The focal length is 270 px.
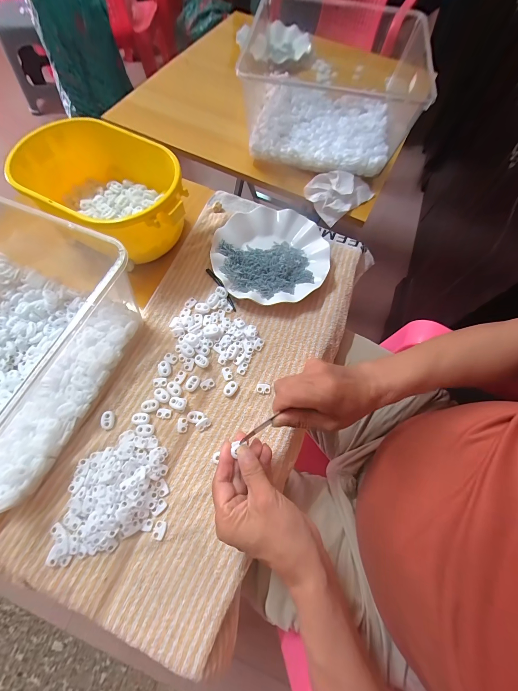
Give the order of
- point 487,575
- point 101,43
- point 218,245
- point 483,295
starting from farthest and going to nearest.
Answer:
point 101,43 > point 483,295 > point 218,245 > point 487,575

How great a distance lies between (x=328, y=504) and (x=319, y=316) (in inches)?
11.05

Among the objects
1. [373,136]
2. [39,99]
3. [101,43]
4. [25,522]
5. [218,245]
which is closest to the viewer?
[25,522]

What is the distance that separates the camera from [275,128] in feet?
1.842

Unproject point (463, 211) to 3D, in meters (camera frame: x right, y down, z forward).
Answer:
(0.737, -0.481, 1.019)

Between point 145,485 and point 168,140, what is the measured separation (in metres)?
0.663

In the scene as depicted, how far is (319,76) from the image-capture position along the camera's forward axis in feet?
2.302

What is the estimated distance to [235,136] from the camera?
569 millimetres

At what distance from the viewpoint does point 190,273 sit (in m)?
0.431

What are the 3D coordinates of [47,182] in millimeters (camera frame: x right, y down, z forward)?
(-329, -251, 418)

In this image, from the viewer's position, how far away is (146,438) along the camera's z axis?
1.072 feet

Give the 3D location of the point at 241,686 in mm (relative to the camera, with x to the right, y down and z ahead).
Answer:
(-43, 786, 597)

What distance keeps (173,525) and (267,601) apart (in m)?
0.154

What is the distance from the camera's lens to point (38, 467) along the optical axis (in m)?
0.278

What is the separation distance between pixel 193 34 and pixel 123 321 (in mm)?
1560

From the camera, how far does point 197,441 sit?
33.4 cm

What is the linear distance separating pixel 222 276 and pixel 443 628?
1.409 feet

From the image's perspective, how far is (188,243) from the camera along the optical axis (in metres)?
0.448

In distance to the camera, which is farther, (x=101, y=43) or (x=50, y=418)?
(x=101, y=43)

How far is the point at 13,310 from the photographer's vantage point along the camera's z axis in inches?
14.70

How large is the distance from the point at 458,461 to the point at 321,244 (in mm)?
343

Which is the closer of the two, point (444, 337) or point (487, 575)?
point (487, 575)

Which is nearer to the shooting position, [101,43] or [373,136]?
[373,136]
